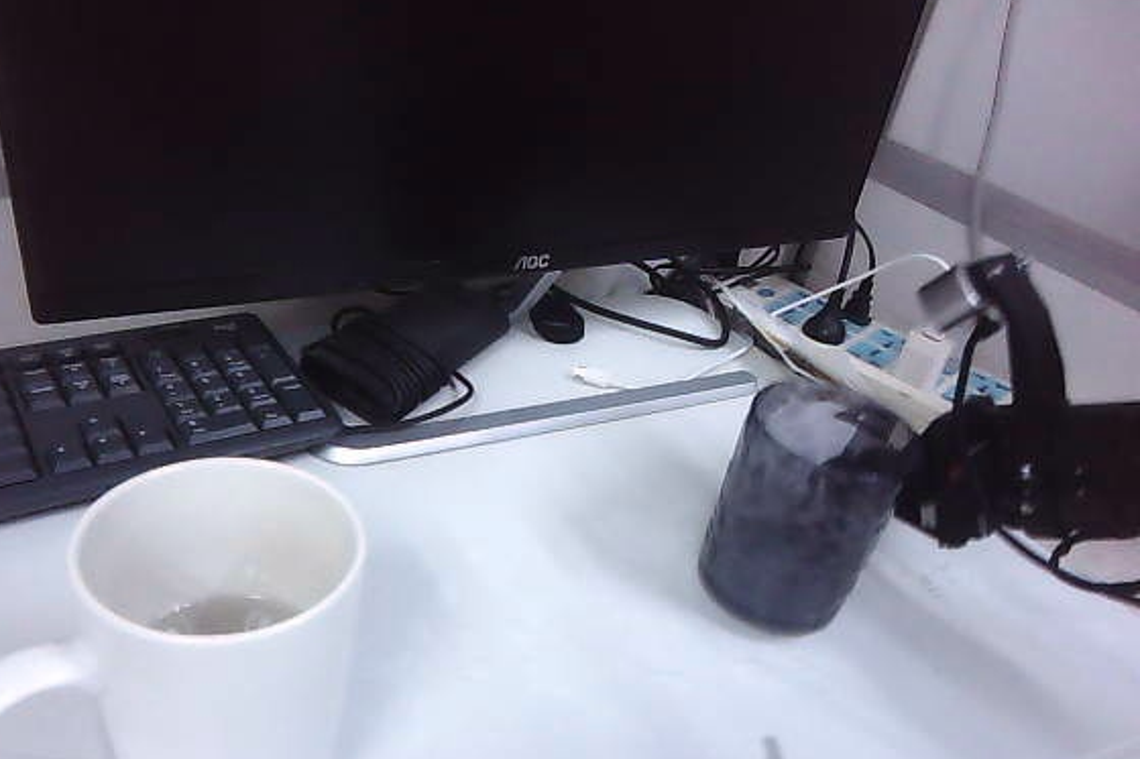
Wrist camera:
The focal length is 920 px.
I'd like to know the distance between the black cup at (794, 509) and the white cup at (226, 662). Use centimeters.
25.1 centimeters or so.
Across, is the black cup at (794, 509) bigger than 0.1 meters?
No.
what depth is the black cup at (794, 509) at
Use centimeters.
It's about 39.9 centimeters away.
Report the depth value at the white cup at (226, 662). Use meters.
0.251 meters.
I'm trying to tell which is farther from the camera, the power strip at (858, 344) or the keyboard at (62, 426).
That's the power strip.
